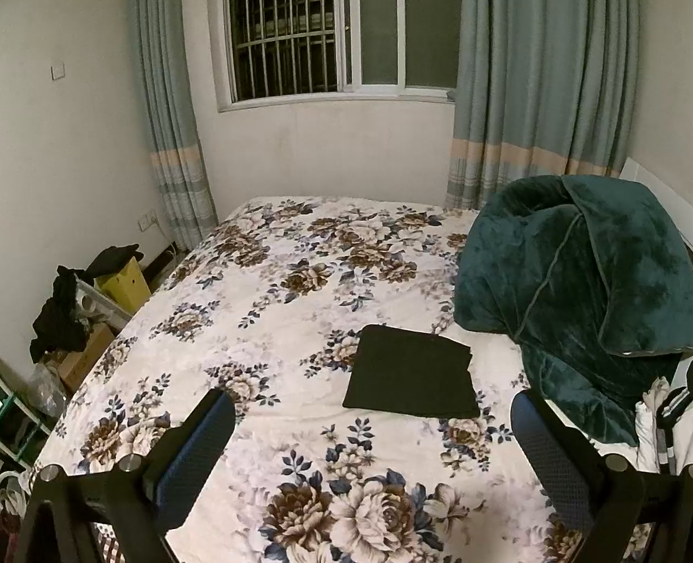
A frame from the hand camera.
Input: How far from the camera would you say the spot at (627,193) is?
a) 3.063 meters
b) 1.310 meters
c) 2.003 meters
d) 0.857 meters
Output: d
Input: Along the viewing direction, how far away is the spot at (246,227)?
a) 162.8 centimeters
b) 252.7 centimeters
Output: a
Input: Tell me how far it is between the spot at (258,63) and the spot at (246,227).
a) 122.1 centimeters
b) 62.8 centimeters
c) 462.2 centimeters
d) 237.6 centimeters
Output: a
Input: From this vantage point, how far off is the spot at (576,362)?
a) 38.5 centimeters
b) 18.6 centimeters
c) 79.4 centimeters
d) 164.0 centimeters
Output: c
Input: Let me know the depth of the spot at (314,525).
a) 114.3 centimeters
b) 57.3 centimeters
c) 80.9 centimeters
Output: b
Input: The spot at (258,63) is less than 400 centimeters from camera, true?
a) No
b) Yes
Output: b
